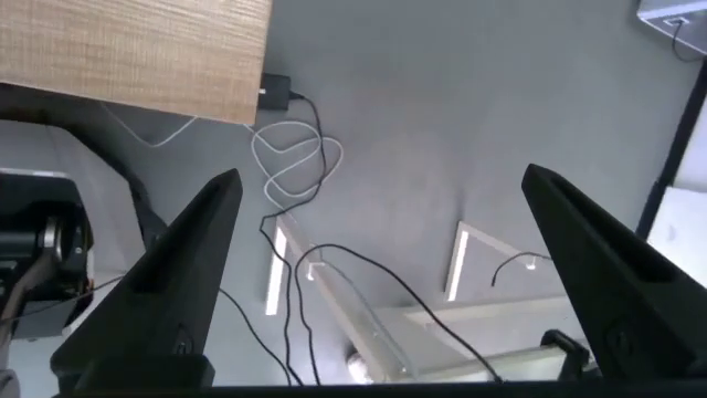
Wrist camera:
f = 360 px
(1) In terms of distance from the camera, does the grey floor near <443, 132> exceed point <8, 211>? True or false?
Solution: true
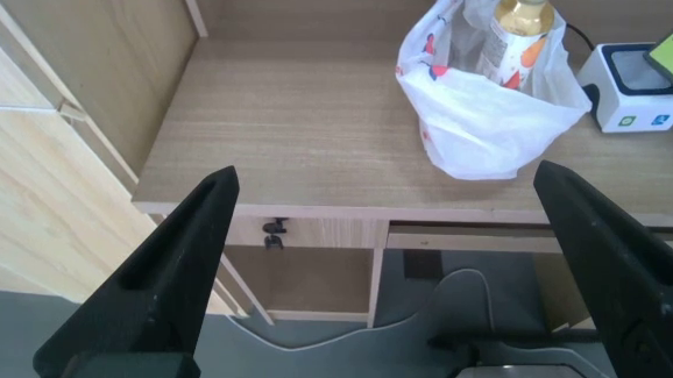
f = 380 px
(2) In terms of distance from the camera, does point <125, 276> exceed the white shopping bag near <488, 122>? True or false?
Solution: false
